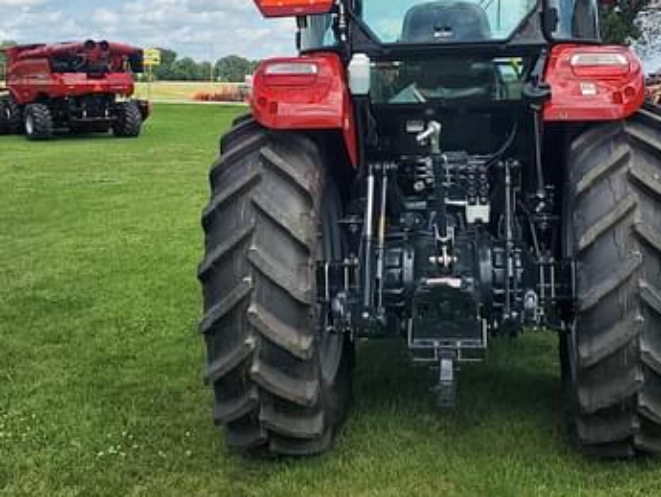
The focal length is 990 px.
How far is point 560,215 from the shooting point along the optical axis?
15.5 feet

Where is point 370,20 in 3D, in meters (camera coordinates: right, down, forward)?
(0.20, -1.13, 4.82)

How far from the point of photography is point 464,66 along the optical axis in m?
4.80

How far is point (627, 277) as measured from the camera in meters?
3.89

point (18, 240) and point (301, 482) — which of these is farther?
point (18, 240)

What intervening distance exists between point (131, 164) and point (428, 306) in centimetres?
1566

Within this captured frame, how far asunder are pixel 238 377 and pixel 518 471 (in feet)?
3.96

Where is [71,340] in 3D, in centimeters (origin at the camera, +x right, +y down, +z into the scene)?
(-166, 58, 660)

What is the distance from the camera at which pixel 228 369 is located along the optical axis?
13.6ft

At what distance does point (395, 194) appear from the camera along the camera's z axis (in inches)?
193

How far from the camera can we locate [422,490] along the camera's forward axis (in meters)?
3.98

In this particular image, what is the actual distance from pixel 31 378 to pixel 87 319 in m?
1.35

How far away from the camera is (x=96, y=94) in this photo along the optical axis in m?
26.7

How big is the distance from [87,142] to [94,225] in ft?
47.6

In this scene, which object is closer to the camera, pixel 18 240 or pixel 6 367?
pixel 6 367

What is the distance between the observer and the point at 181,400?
5.29 meters

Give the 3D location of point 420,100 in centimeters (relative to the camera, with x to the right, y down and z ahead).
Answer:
(44, -72, 476)

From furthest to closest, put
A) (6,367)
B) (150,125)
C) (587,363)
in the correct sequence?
(150,125) → (6,367) → (587,363)

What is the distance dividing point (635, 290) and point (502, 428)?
3.34 feet

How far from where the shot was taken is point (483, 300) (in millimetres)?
4233

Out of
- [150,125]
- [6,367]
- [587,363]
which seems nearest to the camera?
[587,363]

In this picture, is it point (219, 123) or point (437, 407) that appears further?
point (219, 123)

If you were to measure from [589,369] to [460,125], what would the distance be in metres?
1.52
